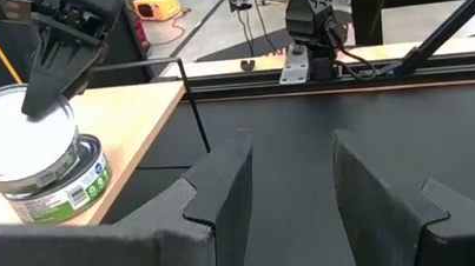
| hand lateral shift for the tin seen at (15, 151) | 20.0 cm to the left. |
